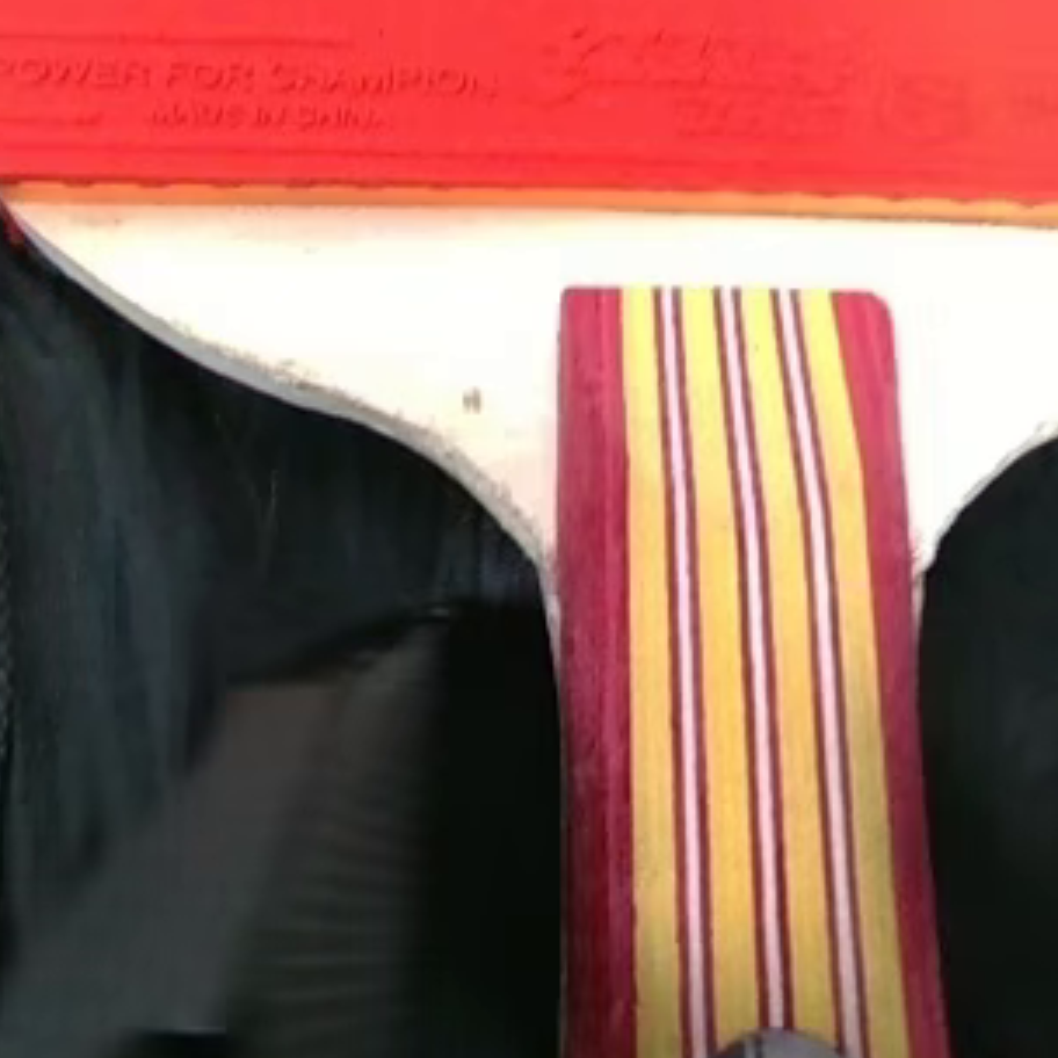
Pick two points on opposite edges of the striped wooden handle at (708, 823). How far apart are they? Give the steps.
True span: about 2.3 cm
Opposite edges: (569, 823), (920, 823)
Span in the image = 920 - 569 = 351 px
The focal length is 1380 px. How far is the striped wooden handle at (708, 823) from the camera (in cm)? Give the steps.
Depth = focal length * true span / span in the image = 1380 * 2.3 / 351 = 9.0 cm
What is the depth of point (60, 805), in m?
0.105
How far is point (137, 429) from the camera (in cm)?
11.5
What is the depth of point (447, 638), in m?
0.103
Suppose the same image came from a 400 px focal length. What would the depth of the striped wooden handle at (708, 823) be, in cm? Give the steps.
Depth = focal length * true span / span in the image = 400 * 2.3 / 351 = 2.6 cm
